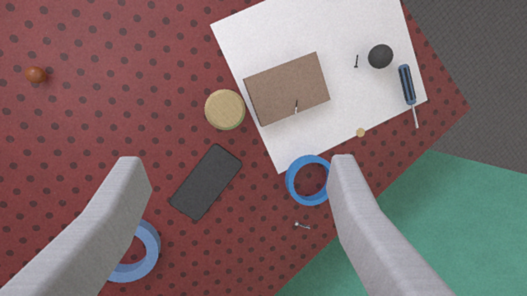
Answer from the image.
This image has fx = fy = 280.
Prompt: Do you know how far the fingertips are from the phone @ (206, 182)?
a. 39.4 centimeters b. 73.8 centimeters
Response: a. 39.4 centimeters

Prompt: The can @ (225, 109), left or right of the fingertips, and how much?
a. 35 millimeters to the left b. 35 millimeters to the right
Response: a. 35 millimeters to the left

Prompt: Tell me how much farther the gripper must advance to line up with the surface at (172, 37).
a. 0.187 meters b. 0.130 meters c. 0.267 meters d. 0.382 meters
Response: d. 0.382 meters

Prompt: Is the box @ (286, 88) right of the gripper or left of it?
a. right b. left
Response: a. right

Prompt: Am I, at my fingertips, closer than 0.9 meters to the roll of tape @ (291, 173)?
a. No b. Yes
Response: b. Yes

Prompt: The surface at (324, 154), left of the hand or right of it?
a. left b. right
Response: b. right

